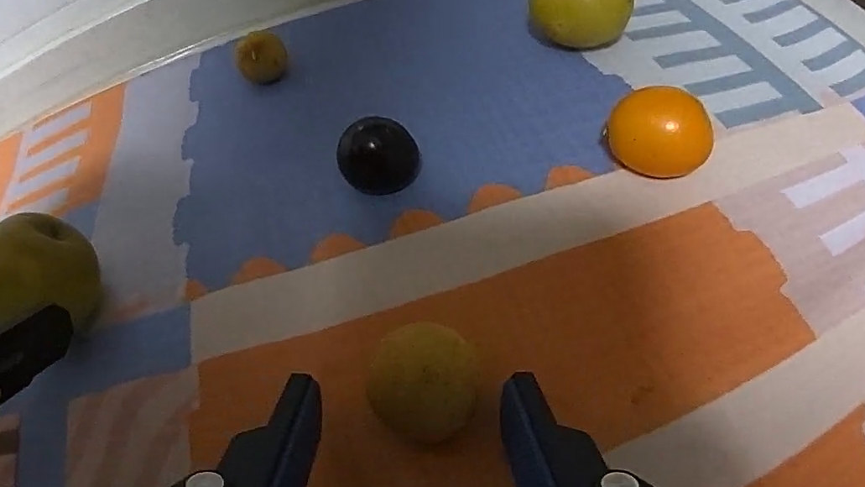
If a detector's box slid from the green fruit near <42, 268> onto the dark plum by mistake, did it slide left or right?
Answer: right
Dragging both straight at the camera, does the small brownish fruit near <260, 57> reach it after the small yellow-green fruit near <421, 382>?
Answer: yes
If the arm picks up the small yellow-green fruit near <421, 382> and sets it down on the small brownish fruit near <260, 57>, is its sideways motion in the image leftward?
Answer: yes
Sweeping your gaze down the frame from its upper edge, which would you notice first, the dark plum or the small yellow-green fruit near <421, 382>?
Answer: the dark plum
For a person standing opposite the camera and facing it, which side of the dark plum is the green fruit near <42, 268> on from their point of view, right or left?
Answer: right
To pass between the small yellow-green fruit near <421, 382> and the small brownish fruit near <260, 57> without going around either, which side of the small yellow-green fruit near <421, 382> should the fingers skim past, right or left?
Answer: left
